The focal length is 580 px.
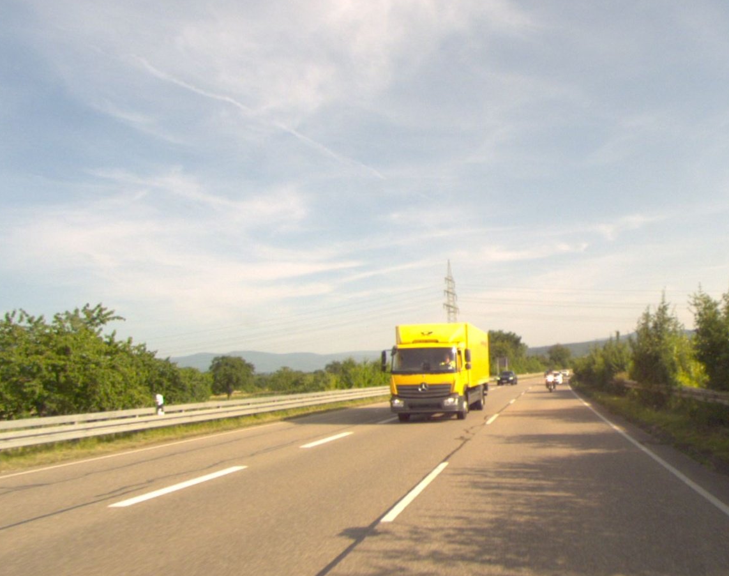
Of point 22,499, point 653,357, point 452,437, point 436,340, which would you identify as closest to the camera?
point 22,499

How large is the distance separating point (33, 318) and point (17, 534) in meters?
30.6

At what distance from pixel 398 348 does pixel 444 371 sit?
8.32ft

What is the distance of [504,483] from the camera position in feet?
26.6

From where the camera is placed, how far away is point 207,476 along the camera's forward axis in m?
11.3

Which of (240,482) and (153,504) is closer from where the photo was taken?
(153,504)

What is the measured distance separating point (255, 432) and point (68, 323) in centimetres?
1880

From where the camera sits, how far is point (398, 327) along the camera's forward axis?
20.6 metres

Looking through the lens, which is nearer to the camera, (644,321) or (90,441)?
(90,441)

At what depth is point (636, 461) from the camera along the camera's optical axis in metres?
9.08

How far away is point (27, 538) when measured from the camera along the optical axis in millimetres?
7592

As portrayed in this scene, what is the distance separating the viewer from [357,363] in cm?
4932

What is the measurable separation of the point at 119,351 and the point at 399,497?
28.3 meters

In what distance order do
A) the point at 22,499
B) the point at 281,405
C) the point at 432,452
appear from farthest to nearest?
the point at 281,405 > the point at 432,452 > the point at 22,499

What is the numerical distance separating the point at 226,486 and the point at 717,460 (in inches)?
306

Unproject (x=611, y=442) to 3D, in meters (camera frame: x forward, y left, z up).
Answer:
(11.76, -5.45, -3.36)

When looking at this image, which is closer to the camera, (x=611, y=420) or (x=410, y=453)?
(x=410, y=453)

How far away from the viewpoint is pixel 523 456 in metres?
10.6

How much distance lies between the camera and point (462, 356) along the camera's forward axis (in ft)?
64.1

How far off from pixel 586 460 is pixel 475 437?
512 centimetres

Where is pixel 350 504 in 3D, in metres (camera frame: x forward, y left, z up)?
(7.77, 0.15, -2.86)

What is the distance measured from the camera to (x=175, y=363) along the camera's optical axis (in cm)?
7518

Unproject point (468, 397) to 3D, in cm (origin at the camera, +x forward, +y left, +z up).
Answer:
(1989, -364, -377)
